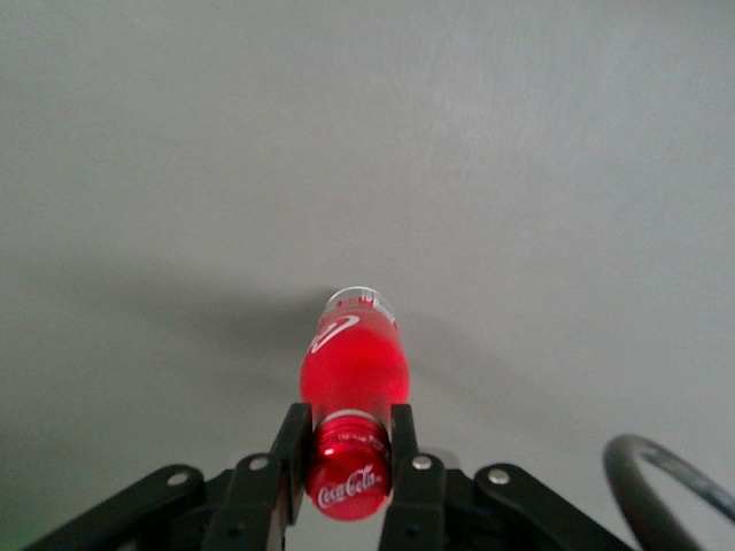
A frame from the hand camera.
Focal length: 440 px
- dist point [579, 169] to the coke bottle at [350, 374]? Tell me briefly.
- 27.2 cm or so.
- I need to know if the coke bottle at [350, 374] is closer than 9 cm to the camera.
- nope
- Quick one: depth of point [579, 169]? Tell me briefly.
- 34.4 cm from the camera.
- At what distance from the camera does point [272, 74] appear? Tell me briefly.
- Roughly 32.2 cm.
- Guess how far point [425, 96] is from the lens. Tell me briefly.
- Around 32.6 cm.
- Depth of point [140, 269] from the viewer? Tell me briefly.
- About 35.8 cm.
- Camera-to-point [480, 421] range? Tell me briefly.
- Maybe 39.2 cm.
